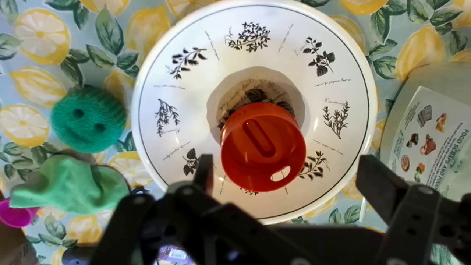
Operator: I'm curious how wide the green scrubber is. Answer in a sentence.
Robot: I'd put it at 10.3 cm.
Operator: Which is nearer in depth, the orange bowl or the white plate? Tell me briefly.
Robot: The white plate, by the look of it.
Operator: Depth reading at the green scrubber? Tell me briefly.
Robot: Estimated at 39.3 cm.
